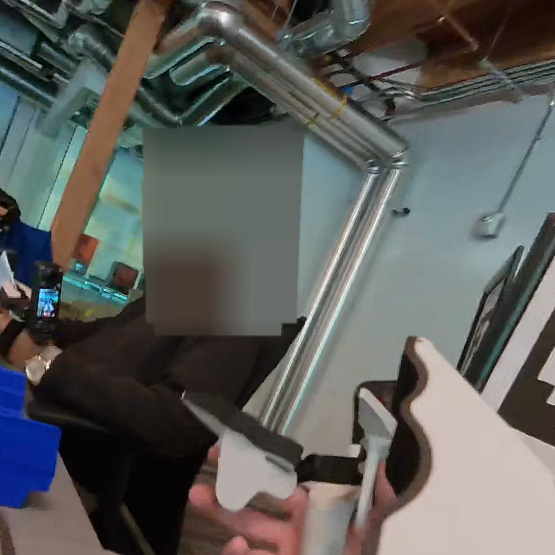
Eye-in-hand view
> What's the camera depth reading for the spot at (295,457)?
0.36 m
> Say the depth of the spot at (328,255).
4.34 m
> How far does the camera sit from the spot at (145,69)?
4.22 m
> For this image, determine the depth of the spot at (297,430).
3.94 m
> Determine the distance from the spot at (295,457) to the spot at (297,430).
3.72 m
